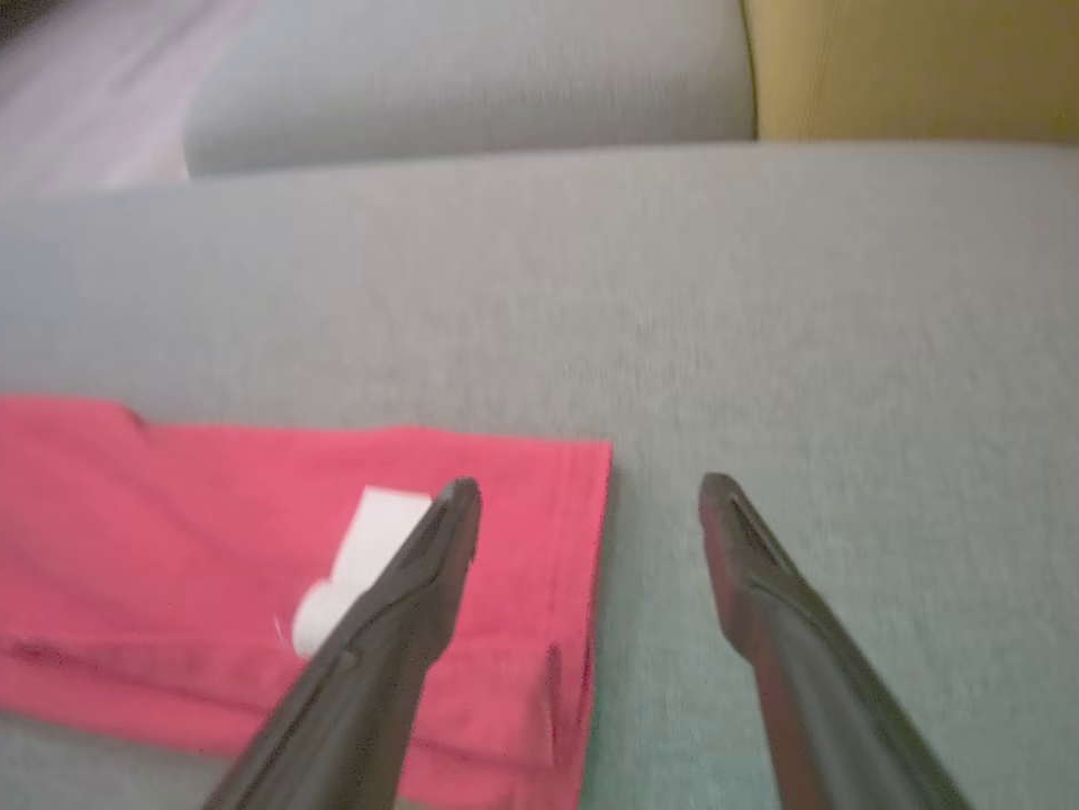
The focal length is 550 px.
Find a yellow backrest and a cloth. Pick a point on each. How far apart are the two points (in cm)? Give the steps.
Yellow backrest: at (1072, 71), depth ≈ 34.1 cm
Cloth: at (103, 547), depth ≈ 20.4 cm
Difference in the image plane ≈ 57.4 cm
Depth difference = 34.1 - 20.4 = 13.7 cm
Total distance = √(difference in the image plane² + depth difference²) = √(57.4² + 13.7²) = 59.0 cm
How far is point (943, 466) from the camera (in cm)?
19.5
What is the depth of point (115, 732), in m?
0.175
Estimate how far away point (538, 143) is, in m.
0.474
